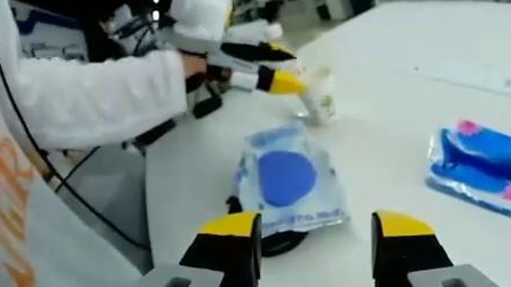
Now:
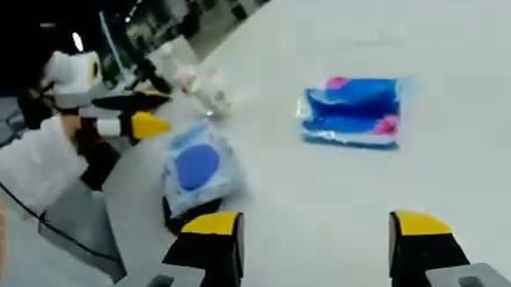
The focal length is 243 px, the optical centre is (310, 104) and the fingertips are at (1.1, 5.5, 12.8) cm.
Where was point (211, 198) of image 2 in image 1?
[309, 227]
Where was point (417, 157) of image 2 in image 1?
out of view
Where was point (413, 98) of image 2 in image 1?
out of view
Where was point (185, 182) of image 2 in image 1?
[269, 193]
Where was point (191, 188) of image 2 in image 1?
[278, 204]
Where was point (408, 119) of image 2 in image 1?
out of view
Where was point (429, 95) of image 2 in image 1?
out of view
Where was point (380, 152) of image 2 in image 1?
[508, 219]
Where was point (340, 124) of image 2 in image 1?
[470, 176]
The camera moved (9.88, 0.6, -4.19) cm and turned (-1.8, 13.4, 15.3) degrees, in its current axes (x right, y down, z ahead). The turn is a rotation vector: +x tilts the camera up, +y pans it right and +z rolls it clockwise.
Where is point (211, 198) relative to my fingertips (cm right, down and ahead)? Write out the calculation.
Same point in image 1: (309, 227)
Lens distortion: too large to triangulate
Depth ≈ 25.8 cm
Right of the camera ≈ -11.8 cm
Down from the camera ≈ 11.3 cm
Offset = (right, down, depth) - fingertips = (-11.8, 11.3, 25.8) - (1.1, 5.5, 12.8) = (-12.9, 5.8, 13.0) cm
Would closing now pinch that exact spot? no
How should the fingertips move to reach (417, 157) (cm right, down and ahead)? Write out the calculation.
Same point in image 1: out of view, so can't triangulate
Depth ≈ 22.2 cm
Right of the camera ≈ 10.7 cm
Down from the camera ≈ 5.3 cm
Offset = (right, down, depth) - fingertips = (10.7, 5.3, 22.2) - (1.1, 5.5, 12.8) = (9.6, -0.2, 9.4) cm
Would closing now pinch that exact spot? no
